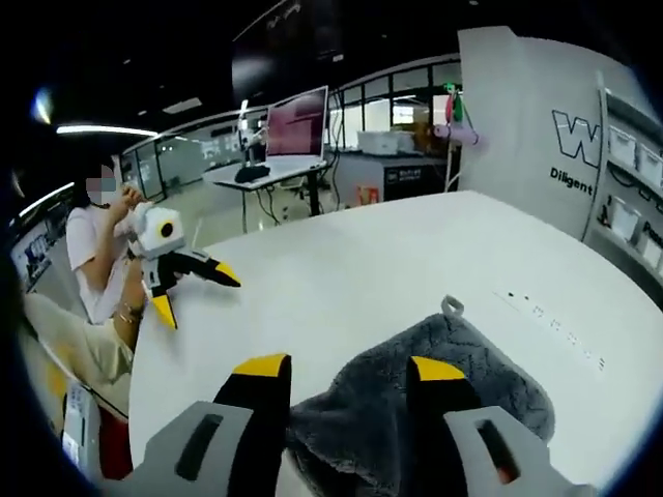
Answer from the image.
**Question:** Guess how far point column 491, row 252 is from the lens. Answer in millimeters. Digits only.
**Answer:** 399

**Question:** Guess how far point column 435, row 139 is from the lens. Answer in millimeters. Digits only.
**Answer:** 2095

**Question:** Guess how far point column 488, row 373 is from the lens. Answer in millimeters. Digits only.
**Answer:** 121

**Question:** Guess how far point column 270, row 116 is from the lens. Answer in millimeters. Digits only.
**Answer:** 683

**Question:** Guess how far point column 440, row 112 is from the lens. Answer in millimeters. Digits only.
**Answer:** 2608

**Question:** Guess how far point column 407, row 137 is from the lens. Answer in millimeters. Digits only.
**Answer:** 2088

